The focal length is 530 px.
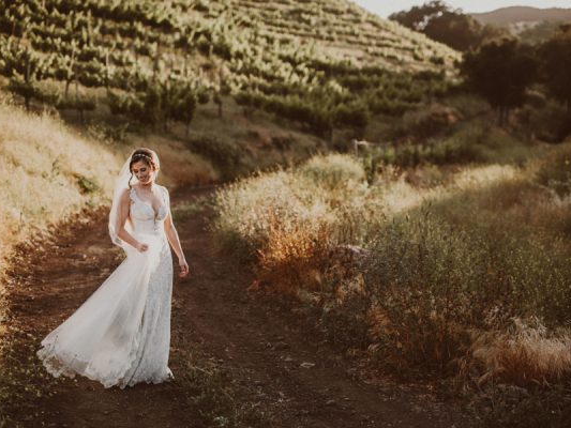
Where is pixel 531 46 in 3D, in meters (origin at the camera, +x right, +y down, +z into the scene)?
(15.00, -10.21, 32.67)

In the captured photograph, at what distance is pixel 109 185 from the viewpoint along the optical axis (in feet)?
48.4

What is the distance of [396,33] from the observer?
187ft

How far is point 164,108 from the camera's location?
22.4m

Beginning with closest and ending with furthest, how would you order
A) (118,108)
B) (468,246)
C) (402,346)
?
(402,346) < (468,246) < (118,108)

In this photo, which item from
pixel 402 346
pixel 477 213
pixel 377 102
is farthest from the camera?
pixel 377 102

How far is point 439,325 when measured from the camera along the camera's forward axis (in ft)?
17.9

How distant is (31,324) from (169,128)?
1816cm

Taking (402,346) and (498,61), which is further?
(498,61)

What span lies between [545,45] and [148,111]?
21073 mm

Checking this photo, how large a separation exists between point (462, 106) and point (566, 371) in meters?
35.5

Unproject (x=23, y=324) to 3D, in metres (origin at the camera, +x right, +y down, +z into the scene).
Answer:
(-2.97, 1.26, 5.99)

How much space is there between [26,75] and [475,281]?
65.8 ft

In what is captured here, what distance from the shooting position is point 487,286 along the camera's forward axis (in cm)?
614

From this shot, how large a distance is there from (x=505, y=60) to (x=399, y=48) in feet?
69.3

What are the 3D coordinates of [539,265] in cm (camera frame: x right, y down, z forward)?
(337, 69, 713)

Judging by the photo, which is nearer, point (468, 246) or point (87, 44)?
point (468, 246)

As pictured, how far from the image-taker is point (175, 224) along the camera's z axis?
12.6m

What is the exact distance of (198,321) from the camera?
6.91m

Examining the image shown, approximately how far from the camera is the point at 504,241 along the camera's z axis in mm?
8530

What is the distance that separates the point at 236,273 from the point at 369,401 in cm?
437

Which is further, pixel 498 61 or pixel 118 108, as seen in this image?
pixel 498 61

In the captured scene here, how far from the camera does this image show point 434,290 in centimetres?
575
